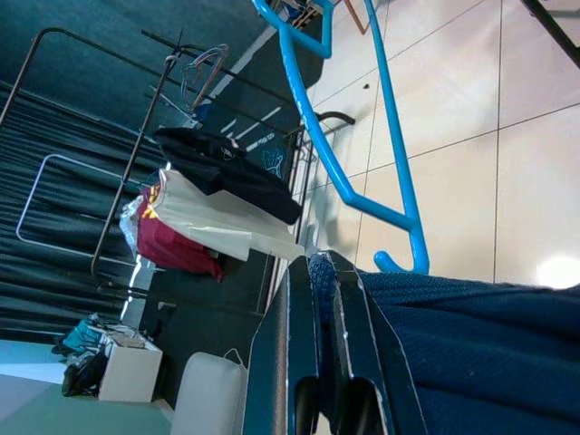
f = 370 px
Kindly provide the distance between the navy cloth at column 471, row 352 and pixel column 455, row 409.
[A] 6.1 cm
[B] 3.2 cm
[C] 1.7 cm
C
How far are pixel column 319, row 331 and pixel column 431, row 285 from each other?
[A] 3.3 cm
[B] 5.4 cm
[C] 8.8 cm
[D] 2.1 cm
B
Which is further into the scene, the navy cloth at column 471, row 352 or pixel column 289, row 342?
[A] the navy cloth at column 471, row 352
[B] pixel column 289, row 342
A
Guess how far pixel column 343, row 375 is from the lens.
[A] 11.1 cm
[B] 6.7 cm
B
